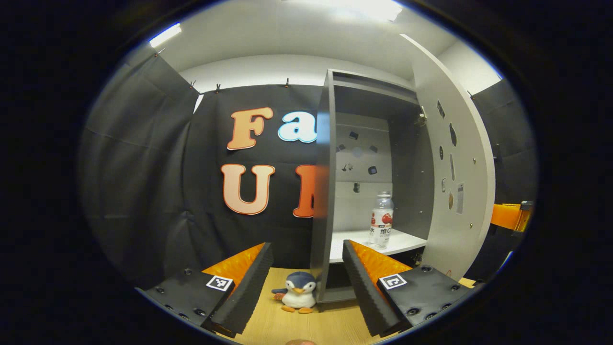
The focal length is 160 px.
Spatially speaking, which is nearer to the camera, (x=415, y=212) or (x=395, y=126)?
(x=415, y=212)

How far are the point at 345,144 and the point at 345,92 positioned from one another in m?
0.286

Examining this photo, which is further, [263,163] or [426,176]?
[263,163]

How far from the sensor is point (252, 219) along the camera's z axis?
75.7 centimetres

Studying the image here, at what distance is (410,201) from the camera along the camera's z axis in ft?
1.660

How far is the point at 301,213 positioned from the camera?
750mm

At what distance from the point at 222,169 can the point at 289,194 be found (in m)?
0.410

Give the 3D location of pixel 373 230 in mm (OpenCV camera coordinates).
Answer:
(203, 187, 391)

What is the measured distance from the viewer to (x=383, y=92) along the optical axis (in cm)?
42.7

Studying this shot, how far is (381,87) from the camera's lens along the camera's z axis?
1.402 ft

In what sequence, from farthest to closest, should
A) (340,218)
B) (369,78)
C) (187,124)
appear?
(187,124) > (340,218) > (369,78)

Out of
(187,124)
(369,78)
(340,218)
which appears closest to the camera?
(369,78)

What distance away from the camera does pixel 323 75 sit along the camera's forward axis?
3.229 feet

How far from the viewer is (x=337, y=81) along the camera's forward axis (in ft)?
1.361

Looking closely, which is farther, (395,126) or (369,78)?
(395,126)

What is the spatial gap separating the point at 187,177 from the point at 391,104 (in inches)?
46.12

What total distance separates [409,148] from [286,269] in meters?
0.955

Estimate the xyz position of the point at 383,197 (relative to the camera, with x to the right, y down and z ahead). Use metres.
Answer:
(0.232, 0.077, 0.404)

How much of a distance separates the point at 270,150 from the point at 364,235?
0.673m

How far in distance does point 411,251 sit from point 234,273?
1.984 ft

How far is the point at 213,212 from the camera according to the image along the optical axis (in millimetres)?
773

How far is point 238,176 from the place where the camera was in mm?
785

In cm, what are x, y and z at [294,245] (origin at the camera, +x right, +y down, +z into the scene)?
(-5.7, 43.4, 74.5)
